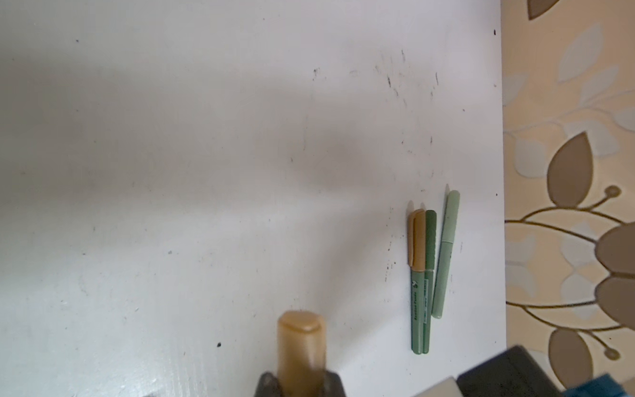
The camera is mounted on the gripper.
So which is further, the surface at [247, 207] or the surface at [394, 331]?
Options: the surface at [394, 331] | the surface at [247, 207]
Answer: the surface at [394, 331]
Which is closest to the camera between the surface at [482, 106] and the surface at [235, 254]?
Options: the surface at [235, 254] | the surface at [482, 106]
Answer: the surface at [235, 254]
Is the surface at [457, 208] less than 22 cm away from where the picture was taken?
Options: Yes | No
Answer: No
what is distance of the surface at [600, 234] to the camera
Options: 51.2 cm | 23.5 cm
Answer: 51.2 cm
